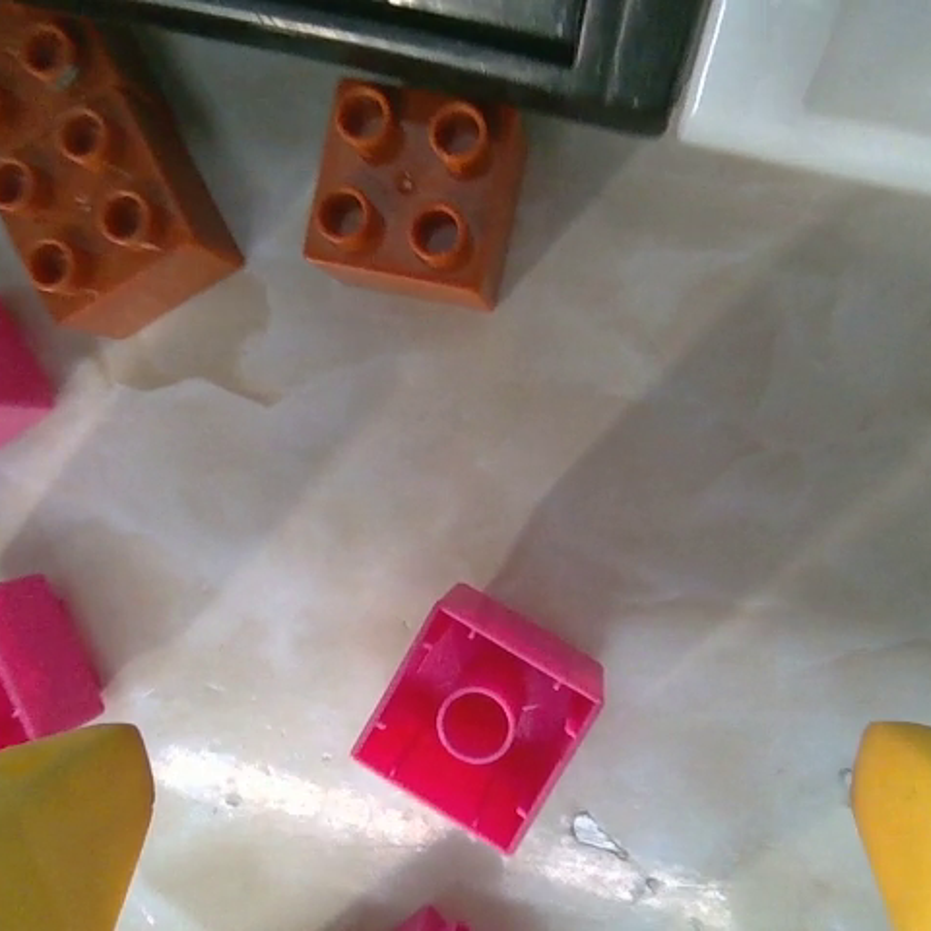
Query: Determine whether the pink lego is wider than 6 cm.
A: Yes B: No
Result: B
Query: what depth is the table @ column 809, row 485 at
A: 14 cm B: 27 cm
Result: A
